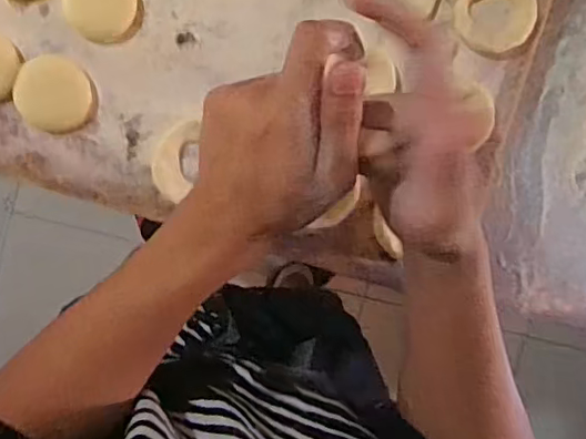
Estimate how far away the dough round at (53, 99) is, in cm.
46.3
